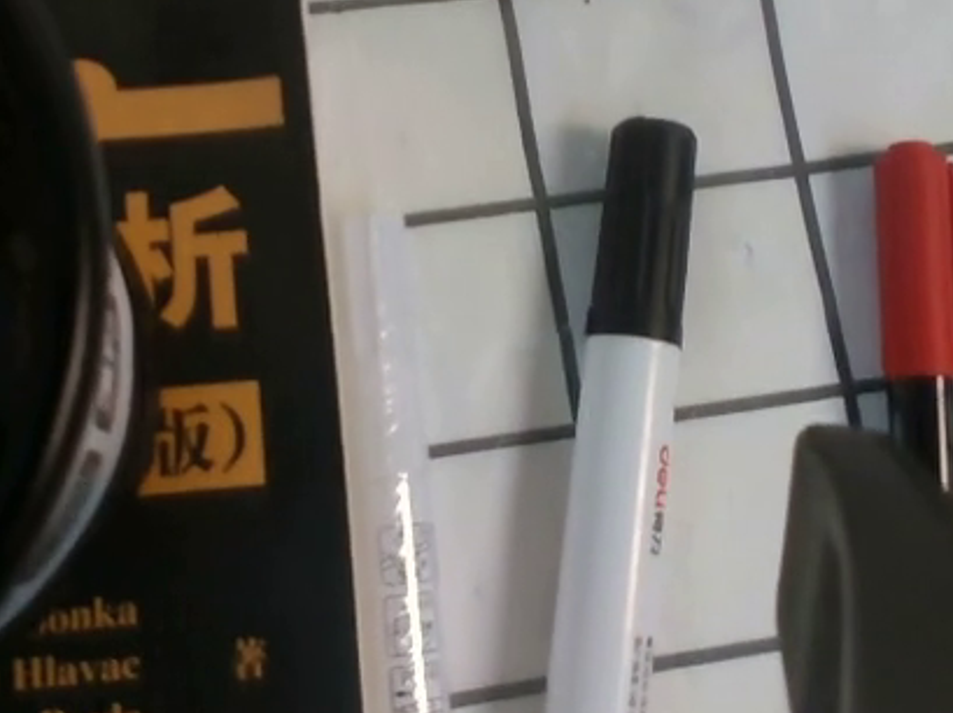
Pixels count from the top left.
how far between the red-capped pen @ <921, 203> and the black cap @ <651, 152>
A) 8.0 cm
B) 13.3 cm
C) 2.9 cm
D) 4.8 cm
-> D)
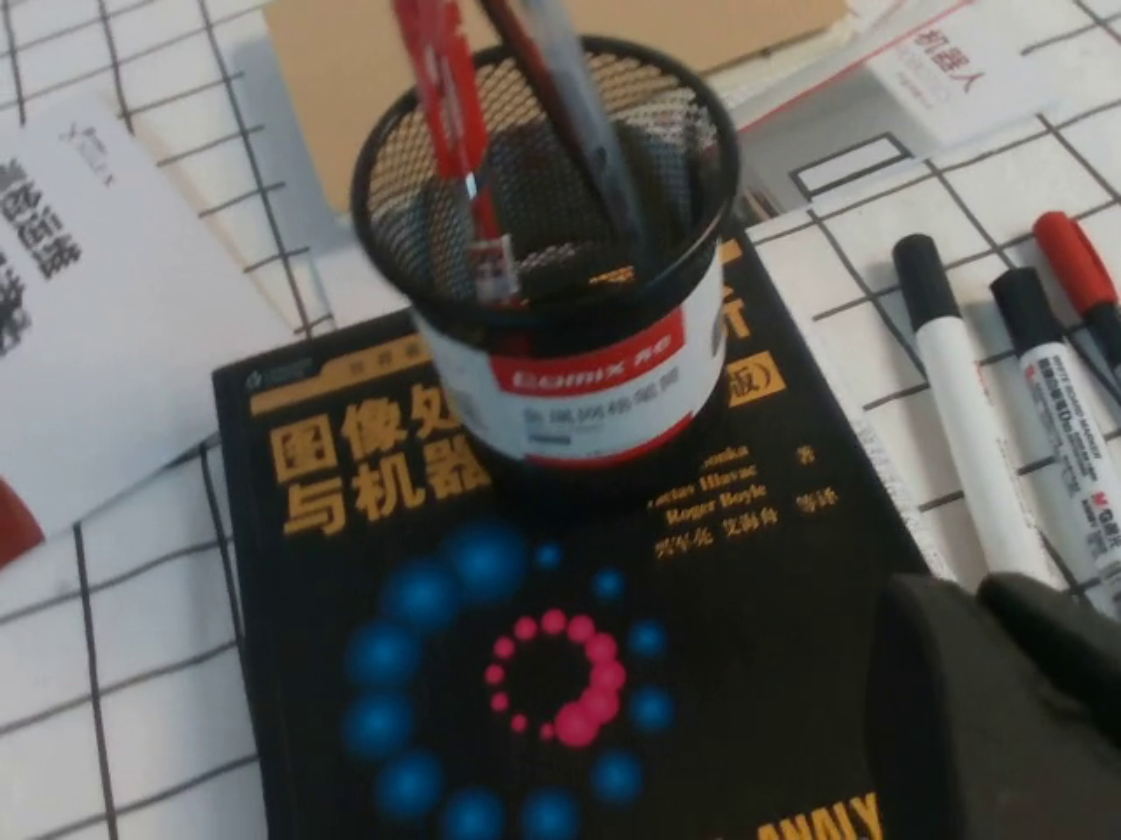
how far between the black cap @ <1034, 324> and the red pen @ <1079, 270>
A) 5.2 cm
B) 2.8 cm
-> B)
